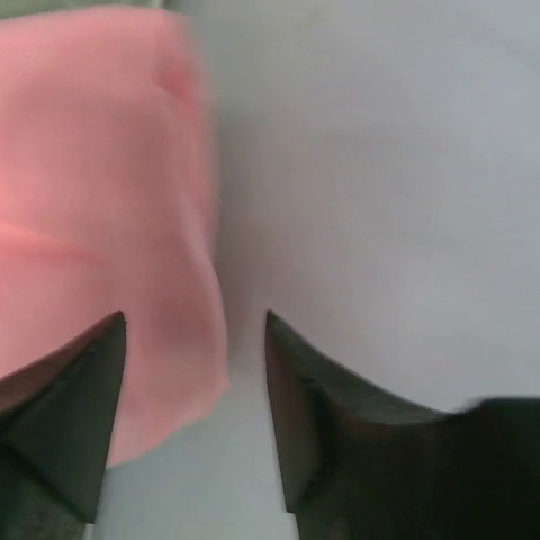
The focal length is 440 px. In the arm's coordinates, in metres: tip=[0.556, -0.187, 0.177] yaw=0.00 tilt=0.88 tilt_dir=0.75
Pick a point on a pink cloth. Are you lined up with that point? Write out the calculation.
Pink cloth: pixel (28, 182)
Where the gripper would land, going straight down: (123, 285)
Gap right in the picture ≈ -0.025 m
Gap up in the picture ≈ 0.042 m
Picture right, in the arm's axes = (cos(yaw), sin(yaw)) = (cos(0.00), sin(0.00)) = (1.000, 0.000)
Picture up, in the arm's axes = (-sin(yaw), cos(yaw)) = (0.000, 1.000)
Move = gap right × picture right + gap up × picture up = -0.025 × (1.000, 0.000) + 0.042 × (0.000, 1.000) = (-0.025, 0.042) m
New position = tip + move = (0.556, -0.187) + (-0.025, 0.042) = (0.531, -0.145) m
Length of the move = √((-0.025)² + 0.042²) = 0.049 m
Lined up (within 0.02 m)? 0.049 ≥ 0.02, so no
